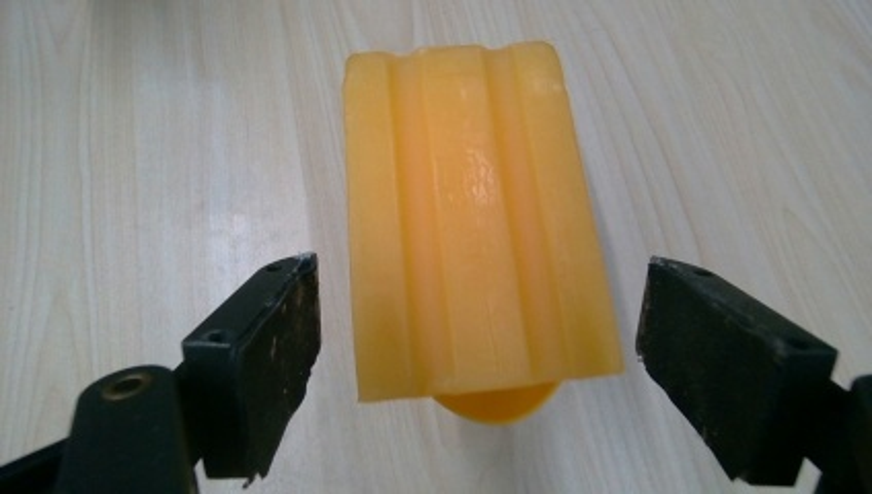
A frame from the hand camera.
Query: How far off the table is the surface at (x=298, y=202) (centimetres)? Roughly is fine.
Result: About 0 cm
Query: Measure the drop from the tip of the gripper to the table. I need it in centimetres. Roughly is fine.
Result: About 10 cm
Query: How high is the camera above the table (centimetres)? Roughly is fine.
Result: About 21 cm
